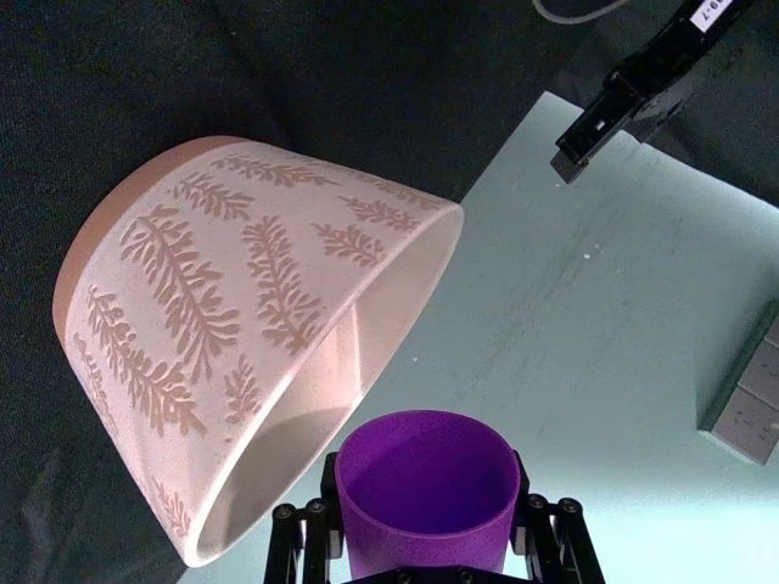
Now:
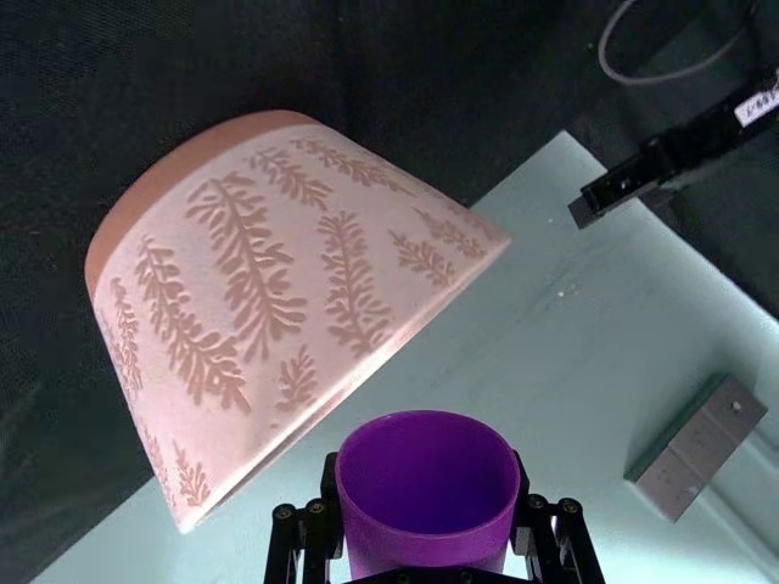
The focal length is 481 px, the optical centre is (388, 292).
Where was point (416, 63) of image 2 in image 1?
[339, 59]
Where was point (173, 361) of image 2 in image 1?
[134, 400]
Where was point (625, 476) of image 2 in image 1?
[698, 427]
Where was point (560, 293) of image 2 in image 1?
[586, 256]
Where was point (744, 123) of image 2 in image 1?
[704, 29]
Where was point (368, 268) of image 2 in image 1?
[294, 265]
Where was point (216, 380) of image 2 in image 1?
[171, 408]
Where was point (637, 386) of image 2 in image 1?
[688, 331]
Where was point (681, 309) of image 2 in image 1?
[716, 242]
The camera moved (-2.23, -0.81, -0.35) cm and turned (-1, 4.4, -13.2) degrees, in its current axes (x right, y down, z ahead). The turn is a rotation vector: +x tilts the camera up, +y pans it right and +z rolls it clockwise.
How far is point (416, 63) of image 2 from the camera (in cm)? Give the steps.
Same point in image 1: (339, 59)
Lens distortion: small
Without the rotation = (339, 59) rotated by (1, -4.4, 13.2) degrees = (358, 38)
Disparity in x = 358 - 416 = -58 px
Pixels from centre = 358 - 388 = -30 px
Depth = (focal length * move right - pixels from centre * move ahead) / disparity = (481 * (-2.23) - (-30) * (-0.35)) / (-58) = (-1072.63 - 10.5) / (-58) = -1083.13 / (-58) = 18.7 cm
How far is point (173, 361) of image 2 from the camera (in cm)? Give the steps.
Same point in image 1: (134, 400)
Lens distortion: small
Without the rotation = (134, 400) rotated by (1, -4.4, 13.2) degrees = (68, 328)
Disparity in x = 68 - 173 = -105 px
Pixels from centre = 68 - 388 = -320 px
Depth = (focal length * move right - pixels from centre * move ahead) / disparity = (481 * (-2.23) - (-320) * (-0.35)) / (-105) = (-1072.63 - 112) / (-105) = -1184.63 / (-105) = 11.3 cm
